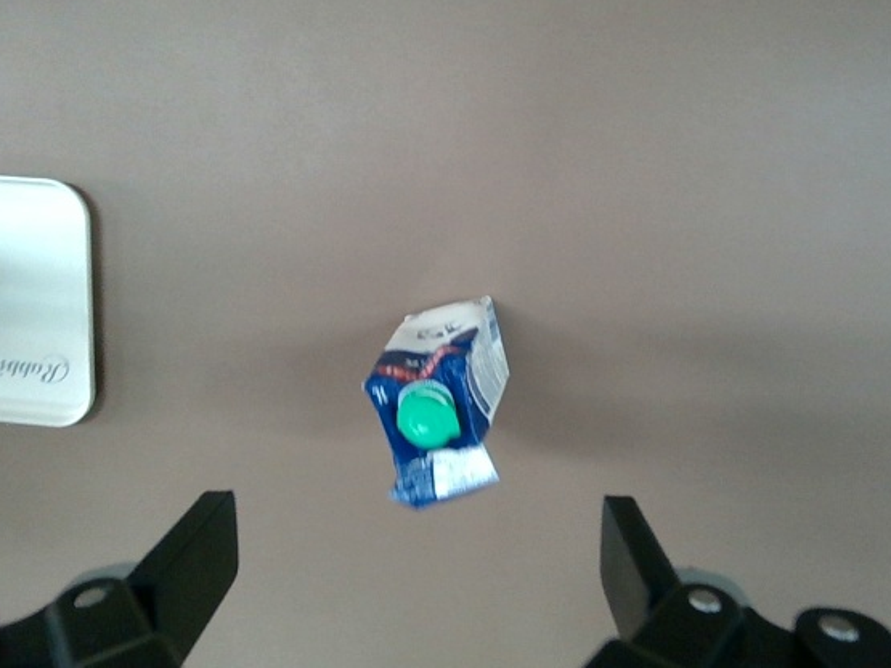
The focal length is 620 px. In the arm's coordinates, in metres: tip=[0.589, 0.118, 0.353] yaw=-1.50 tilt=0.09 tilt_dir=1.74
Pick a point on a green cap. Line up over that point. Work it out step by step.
Green cap: at (427, 419)
Going straight down, the gripper lands at: (481, 322)
Offset right in the image ~ -0.023 m
Offset up in the image ~ -0.033 m
Image right, in the arm's axes = (cos(yaw), sin(yaw)) = (cos(-1.50), sin(-1.50)) = (0.071, -0.997)
Image up, in the arm's axes = (-sin(yaw), cos(yaw)) = (0.997, 0.071)
Move = offset right * image right + offset up * image up = -0.023 * (0.071, -0.997) + (-0.033) * (0.997, 0.071) = (-0.035, 0.021) m
Target = tip + move = (0.589, 0.118) + (-0.035, 0.021) = (0.554, 0.139) m
Distance to move = sqrt((-0.035)**2 + 0.021**2) = 0.041 m
Lined up to begin with (within 0.02 m)? 0.041 >= 0.02, so no
